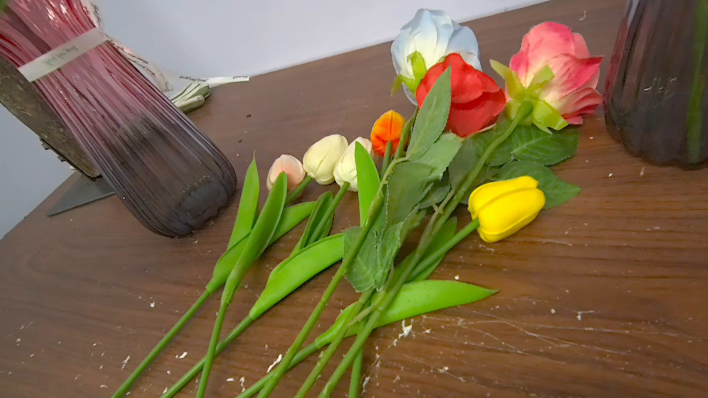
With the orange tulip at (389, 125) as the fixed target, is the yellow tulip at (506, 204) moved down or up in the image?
up

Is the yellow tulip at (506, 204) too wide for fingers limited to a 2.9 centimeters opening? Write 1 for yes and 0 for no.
1

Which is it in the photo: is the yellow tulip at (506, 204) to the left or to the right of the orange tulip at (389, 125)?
right

